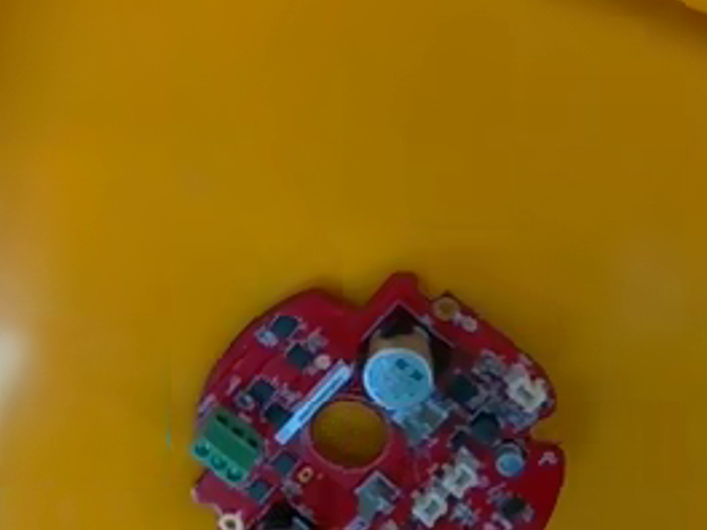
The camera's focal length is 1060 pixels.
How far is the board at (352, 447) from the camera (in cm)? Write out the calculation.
Real span: about 8.3 cm
Edge pixels: (201, 466), (536, 426)
Apparent span = sqrt((536 - 201)^2 + (466 - 426)^2) = 337 px
Depth = focal length * real span / apparent span = 1060 * 8.3 / 337 = 26.1 cm
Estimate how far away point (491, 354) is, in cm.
25.3
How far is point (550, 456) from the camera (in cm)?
25.8
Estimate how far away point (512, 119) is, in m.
0.244
